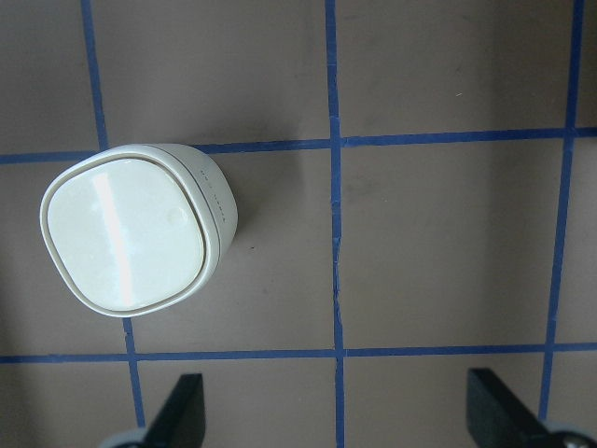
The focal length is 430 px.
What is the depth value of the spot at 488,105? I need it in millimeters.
424 mm
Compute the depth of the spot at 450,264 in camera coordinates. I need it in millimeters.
462 mm
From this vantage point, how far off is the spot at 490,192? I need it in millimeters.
443 mm
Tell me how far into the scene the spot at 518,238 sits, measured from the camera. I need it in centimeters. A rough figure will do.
45 cm
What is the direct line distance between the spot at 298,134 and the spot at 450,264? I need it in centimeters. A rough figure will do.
21 cm
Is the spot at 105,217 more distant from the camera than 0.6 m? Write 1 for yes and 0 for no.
0
